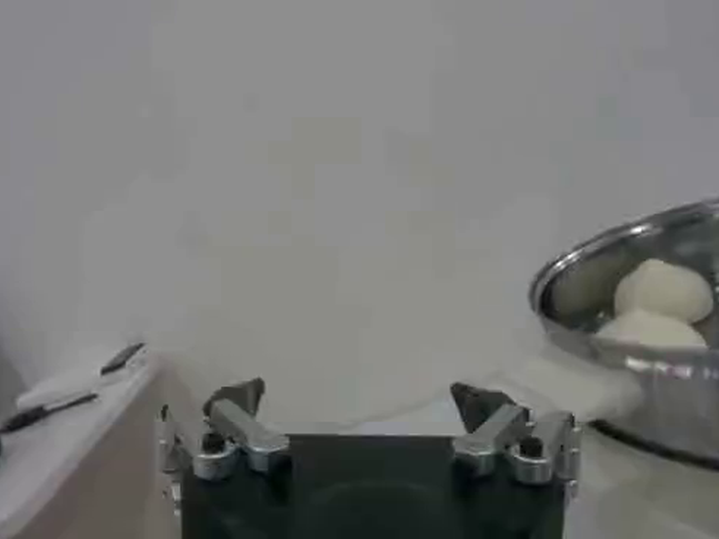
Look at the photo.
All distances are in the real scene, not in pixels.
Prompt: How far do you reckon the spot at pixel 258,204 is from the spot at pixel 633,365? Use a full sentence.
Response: The distance from the spot at pixel 258,204 to the spot at pixel 633,365 is 51.9 cm.

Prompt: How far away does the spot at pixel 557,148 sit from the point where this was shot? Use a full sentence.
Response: Looking through the camera, the spot at pixel 557,148 is about 65.6 cm away.

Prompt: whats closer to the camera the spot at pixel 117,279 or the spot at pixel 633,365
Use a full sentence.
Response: Checking the spot at pixel 117,279 against the spot at pixel 633,365, the one with less depth is the spot at pixel 633,365.

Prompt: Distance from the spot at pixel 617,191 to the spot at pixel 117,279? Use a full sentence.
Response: A straight line from the spot at pixel 117,279 to the spot at pixel 617,191 would be 71.7 cm long.

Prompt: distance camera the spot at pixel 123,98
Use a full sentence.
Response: Judging by eye, the spot at pixel 123,98 is 65.4 cm from the camera.

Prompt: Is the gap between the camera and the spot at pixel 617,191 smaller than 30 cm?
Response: No.

